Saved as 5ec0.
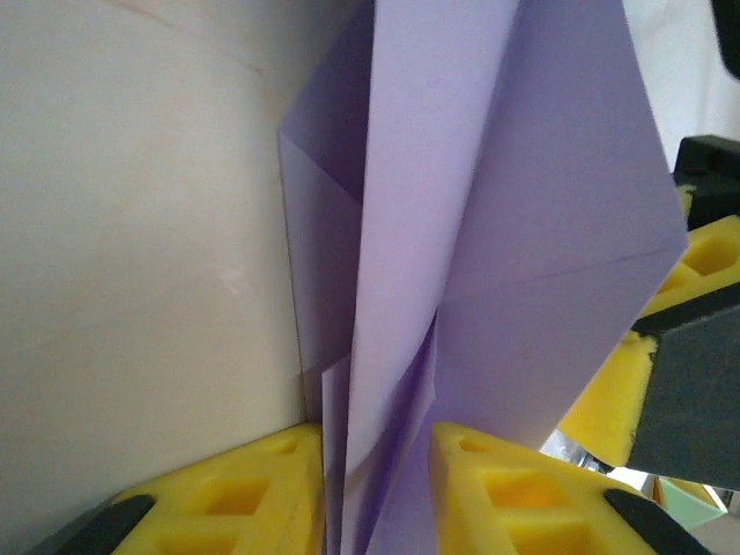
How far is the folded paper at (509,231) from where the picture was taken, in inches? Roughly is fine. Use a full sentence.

The camera sees the folded paper at (509,231) at a depth of 3 inches.

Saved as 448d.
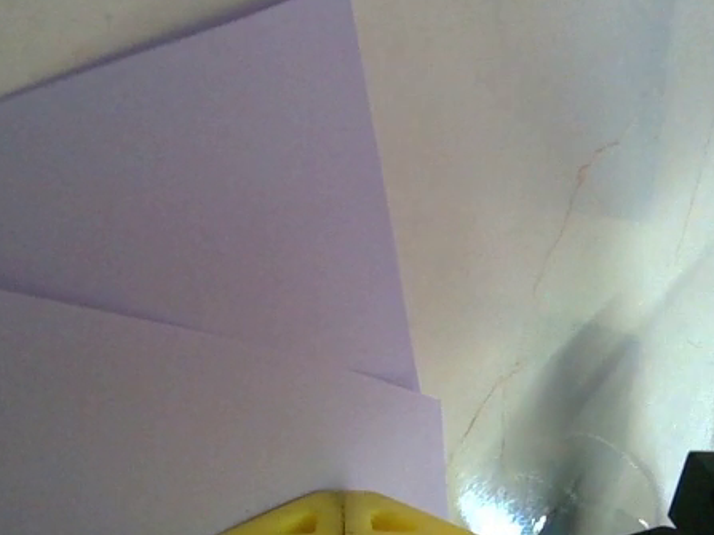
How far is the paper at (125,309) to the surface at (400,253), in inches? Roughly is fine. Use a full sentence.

The vector from the paper at (125,309) to the surface at (400,253) has a length of 2 inches.

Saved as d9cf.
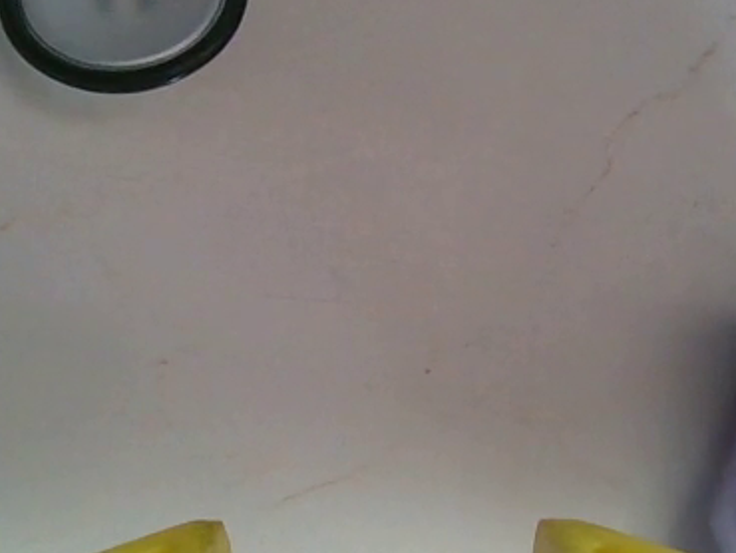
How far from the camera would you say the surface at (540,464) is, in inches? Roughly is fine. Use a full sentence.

The surface at (540,464) lies at roughly 9 inches from the camera.

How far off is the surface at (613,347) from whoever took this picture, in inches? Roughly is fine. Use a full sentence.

In camera coordinates, the surface at (613,347) has a depth of 10 inches.

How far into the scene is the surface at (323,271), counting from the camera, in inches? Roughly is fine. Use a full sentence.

The surface at (323,271) has a depth from the camera of 7 inches.

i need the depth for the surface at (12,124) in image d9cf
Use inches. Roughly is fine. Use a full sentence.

Along the camera's viewing axis, the surface at (12,124) in image d9cf is 6 inches out.

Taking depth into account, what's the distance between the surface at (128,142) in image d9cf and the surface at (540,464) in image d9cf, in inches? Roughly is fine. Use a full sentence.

The segment joining the surface at (128,142) in image d9cf and the surface at (540,464) in image d9cf has a length of 6 inches.

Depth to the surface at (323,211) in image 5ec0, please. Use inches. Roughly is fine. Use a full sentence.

Relative to the camera, the surface at (323,211) in image 5ec0 sits at a depth of 3 inches.

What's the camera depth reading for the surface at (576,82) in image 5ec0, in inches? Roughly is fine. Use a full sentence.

Looking through the camera, the surface at (576,82) in image 5ec0 is about 3 inches away.

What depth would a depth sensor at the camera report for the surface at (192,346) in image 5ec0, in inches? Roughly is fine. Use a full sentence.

The surface at (192,346) in image 5ec0 has a depth from the camera of 3 inches.

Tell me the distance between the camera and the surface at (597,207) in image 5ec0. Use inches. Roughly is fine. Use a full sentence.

From the look of it, the surface at (597,207) in image 5ec0 is 3 inches from the camera.

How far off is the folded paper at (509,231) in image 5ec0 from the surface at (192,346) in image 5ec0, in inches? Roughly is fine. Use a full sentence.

The folded paper at (509,231) in image 5ec0 lies at a distance from the surface at (192,346) in image 5ec0 of about 2 inches.

